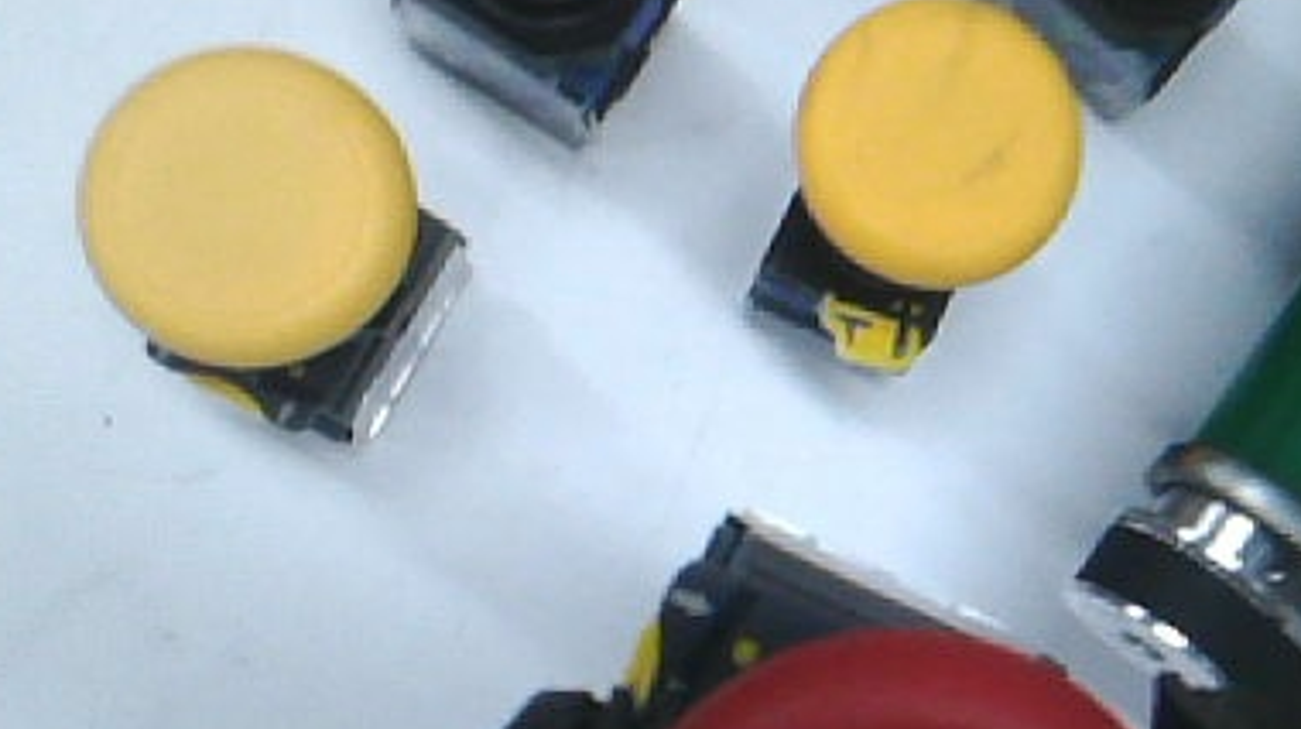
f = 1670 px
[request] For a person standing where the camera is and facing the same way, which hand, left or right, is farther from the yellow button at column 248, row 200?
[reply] right
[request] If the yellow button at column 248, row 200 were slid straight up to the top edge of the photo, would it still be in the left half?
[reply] yes
